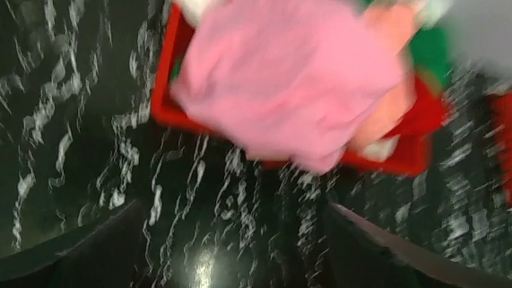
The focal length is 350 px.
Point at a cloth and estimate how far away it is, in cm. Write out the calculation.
Position in the image: (286, 71)
Endpoints: (210, 9), (357, 127)
Size in pixels = √((357 − 210)² + (127 − 9)²) = 189 px
Actual size ≈ 29.4 cm
Depth = focal length × actual size ÷ size in pixels = 350 × 29.4 ÷ 189 = 54.4 cm
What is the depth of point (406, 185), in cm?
66.6
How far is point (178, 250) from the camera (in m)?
0.526
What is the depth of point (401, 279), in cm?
7.8
